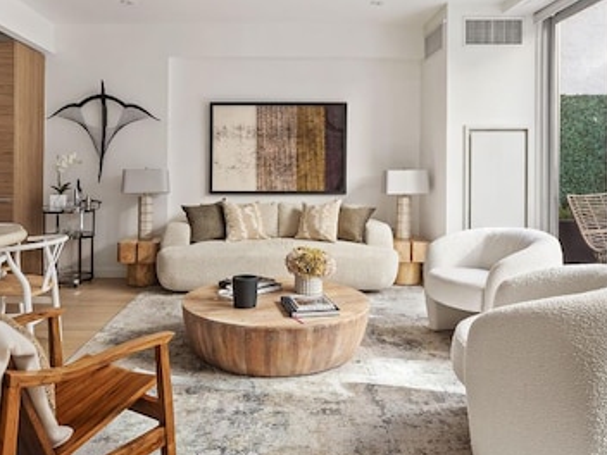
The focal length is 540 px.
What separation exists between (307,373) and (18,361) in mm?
1931

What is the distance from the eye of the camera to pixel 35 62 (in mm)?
5501

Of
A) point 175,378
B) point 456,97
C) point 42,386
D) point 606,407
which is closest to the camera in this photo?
point 42,386

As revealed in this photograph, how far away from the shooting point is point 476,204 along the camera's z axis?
528 cm

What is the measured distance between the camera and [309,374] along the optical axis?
10.2ft

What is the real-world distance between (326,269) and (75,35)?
4.20m

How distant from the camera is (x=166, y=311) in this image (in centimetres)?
448

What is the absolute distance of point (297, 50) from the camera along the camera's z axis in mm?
5726

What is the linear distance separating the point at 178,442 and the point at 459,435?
3.94 feet

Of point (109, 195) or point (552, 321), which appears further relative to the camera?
point (109, 195)

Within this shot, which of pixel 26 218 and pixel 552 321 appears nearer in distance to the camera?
pixel 552 321

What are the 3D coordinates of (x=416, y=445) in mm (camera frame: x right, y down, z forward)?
(463, 896, 2347)

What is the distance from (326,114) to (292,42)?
2.84 feet

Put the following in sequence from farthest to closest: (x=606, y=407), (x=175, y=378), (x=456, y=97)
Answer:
(x=456, y=97) → (x=175, y=378) → (x=606, y=407)

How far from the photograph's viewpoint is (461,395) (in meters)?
2.87

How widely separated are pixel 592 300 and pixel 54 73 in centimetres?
565

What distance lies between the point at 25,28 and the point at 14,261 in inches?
118

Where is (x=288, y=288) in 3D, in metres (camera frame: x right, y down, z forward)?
(-0.10, 0.40, 3.66)

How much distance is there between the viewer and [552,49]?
5.02m

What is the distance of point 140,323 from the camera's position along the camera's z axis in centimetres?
410

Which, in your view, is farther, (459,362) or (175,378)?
(175,378)

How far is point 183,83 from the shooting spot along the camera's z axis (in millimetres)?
5896

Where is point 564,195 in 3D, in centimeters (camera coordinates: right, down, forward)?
(231, -30, 491)
